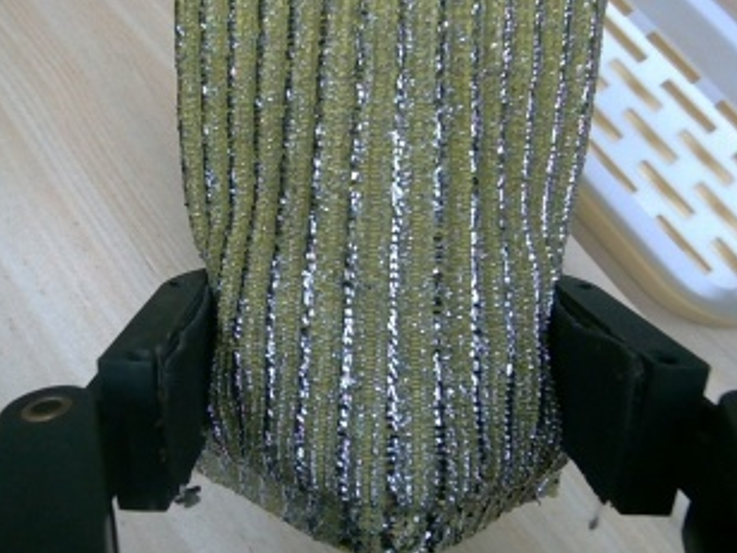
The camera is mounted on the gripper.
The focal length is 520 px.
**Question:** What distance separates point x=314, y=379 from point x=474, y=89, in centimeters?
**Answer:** About 4.8 centimeters, straight-line.

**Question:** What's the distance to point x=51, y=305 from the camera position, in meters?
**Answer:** 0.160 meters.

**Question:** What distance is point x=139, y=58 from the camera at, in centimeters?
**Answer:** Depth: 18.2 centimeters.

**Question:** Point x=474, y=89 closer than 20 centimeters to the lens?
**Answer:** Yes

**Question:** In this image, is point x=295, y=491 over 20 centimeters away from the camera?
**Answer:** No

